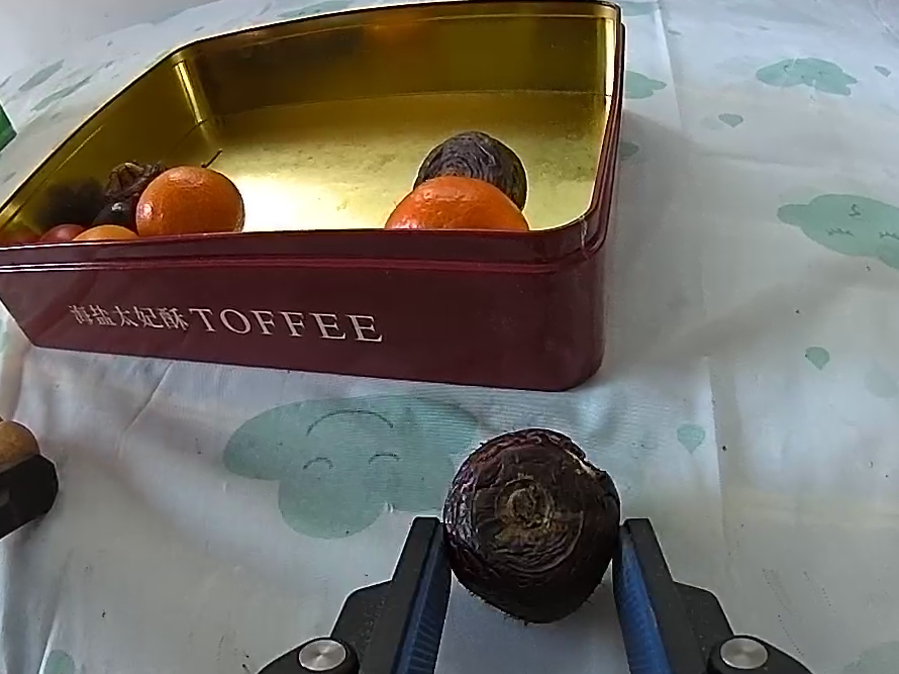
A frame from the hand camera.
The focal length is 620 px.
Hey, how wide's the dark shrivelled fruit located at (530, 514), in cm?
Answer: approx. 3.3 centimetres
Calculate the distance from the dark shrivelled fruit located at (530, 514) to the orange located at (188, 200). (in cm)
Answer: approx. 16.4 centimetres
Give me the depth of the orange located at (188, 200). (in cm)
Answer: approx. 18.6 centimetres
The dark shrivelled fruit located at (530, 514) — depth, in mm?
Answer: approx. 112 millimetres
